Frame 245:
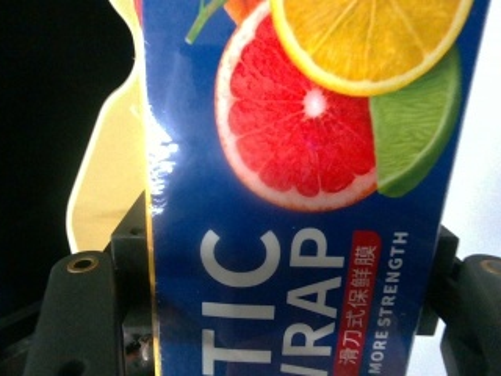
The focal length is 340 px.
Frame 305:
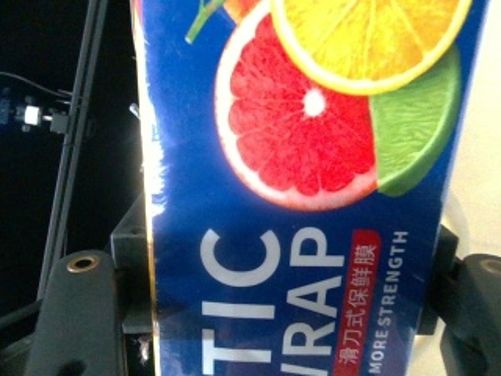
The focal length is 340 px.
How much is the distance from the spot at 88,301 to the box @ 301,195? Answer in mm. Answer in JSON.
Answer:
{"estimate_mm": 44}
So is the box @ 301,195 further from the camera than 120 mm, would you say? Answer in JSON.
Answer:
{"estimate": false}
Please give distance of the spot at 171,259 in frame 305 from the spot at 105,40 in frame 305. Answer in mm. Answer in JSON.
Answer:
{"estimate_mm": 856}
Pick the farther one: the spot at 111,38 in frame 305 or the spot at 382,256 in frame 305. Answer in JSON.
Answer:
{"estimate": "spot at 111,38 in frame 305"}
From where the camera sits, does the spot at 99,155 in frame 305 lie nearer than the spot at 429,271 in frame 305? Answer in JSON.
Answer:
{"estimate": false}
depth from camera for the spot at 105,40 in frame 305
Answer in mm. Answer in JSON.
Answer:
{"estimate_mm": 776}
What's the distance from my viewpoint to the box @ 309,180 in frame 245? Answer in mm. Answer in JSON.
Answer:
{"estimate_mm": 65}
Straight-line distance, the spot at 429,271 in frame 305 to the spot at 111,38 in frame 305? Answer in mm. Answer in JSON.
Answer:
{"estimate_mm": 881}
